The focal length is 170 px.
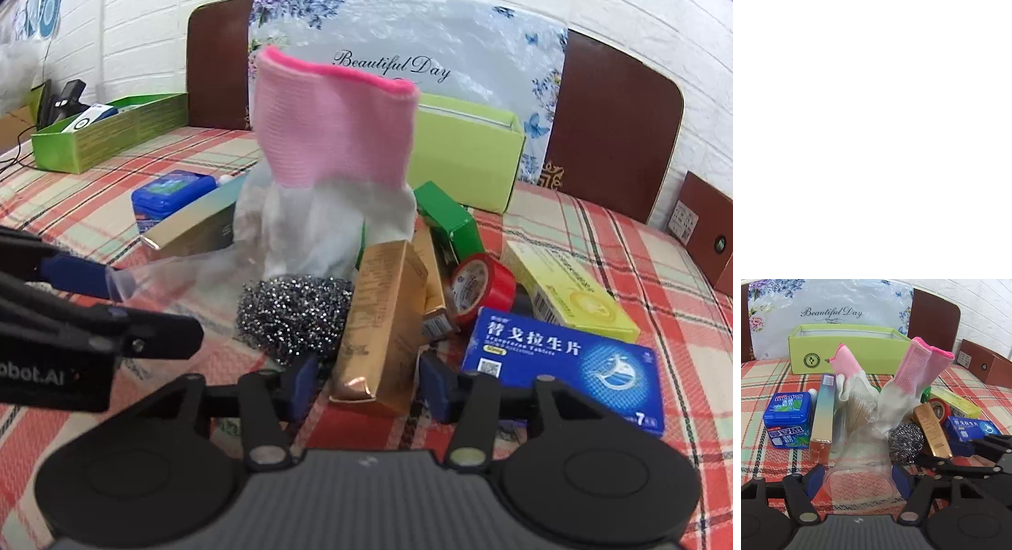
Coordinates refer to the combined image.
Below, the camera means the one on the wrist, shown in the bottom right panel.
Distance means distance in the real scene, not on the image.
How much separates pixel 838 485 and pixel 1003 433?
1.232 feet

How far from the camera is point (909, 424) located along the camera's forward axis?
0.679 feet

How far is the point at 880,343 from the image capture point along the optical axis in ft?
1.117

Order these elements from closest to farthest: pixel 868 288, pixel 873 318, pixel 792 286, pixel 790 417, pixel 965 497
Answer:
1. pixel 965 497
2. pixel 790 417
3. pixel 792 286
4. pixel 868 288
5. pixel 873 318

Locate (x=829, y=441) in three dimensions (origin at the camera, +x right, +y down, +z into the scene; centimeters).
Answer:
(-4.6, 2.6, 16.1)

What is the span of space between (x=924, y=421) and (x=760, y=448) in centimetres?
21.6

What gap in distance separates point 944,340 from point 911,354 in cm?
52.1

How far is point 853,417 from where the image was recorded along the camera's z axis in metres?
0.204

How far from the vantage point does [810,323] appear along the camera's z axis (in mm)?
406

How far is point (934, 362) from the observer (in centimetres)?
14.4

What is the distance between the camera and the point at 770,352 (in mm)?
415

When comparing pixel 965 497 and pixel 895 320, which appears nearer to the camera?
pixel 965 497

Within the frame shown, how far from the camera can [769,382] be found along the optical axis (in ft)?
1.003

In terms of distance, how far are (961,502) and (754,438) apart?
246 mm

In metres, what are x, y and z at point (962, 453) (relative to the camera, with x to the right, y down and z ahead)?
(0.117, 0.050, 0.204)

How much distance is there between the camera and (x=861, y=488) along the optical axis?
172 mm
